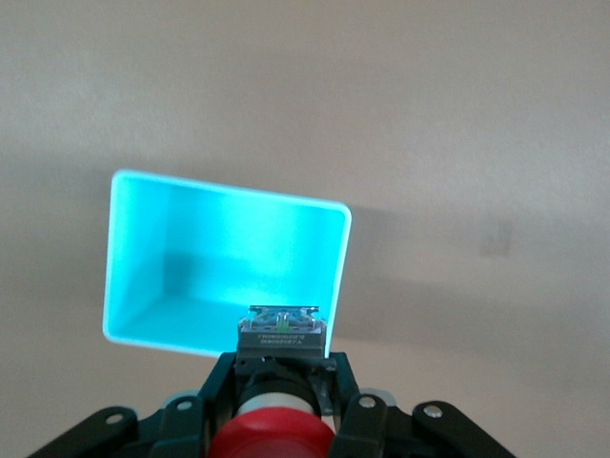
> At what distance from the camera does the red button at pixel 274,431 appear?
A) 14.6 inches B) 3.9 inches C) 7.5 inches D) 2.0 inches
B
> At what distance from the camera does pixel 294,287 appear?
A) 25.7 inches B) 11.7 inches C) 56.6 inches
B
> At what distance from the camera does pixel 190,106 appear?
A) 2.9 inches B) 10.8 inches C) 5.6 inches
B
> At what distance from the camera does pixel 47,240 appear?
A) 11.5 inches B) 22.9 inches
A
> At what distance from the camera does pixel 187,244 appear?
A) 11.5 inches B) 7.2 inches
A
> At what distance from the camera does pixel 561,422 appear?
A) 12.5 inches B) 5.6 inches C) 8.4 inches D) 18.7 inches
A
